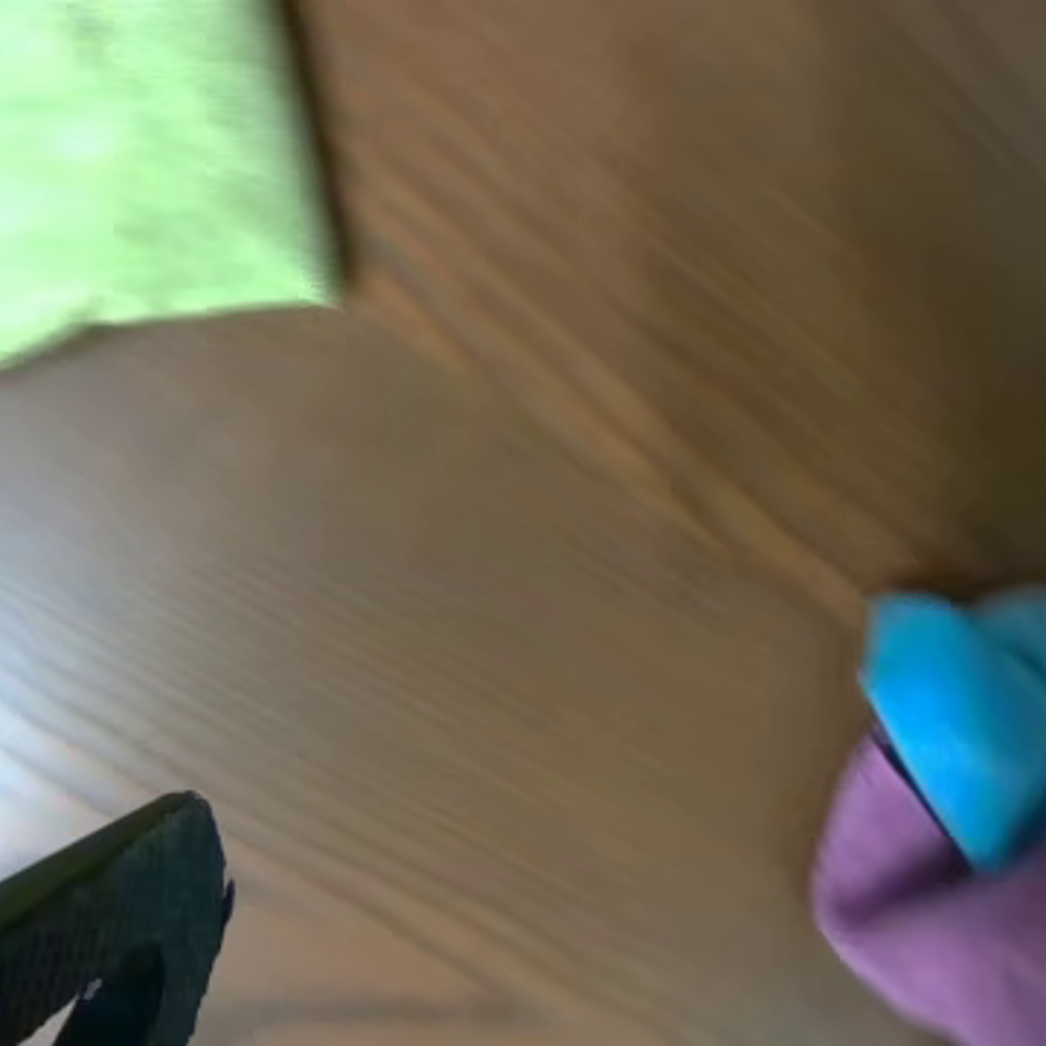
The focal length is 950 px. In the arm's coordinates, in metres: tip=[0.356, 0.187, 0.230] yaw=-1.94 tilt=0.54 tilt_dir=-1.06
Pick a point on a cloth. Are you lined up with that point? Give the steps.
Cloth: pixel (27, 175)
Going straight down, the gripper lands at: (409, 608)
Offset right in the image ≈ -0.100 m
Offset up in the image ≈ 0.118 m
Image right, in the arm's axes = (cos(yaw), sin(yaw)) = (cos(-1.94), sin(-1.94)) = (-0.361, -0.933)
Image up, in the arm's axes = (-sin(yaw), cos(yaw)) = (0.933, -0.361)
Move = offset right × image right + offset up × image up = -0.100 × (-0.361, -0.933) + 0.118 × (0.933, -0.361) = (0.146, 0.051) m
Target = tip + move = (0.356, 0.187) + (0.146, 0.051) = (0.502, 0.238) m
Length of the move = √(0.146² + 0.051²) = 0.155 m
Lined up (within 0.02 m)? 0.155 ≥ 0.02, so no
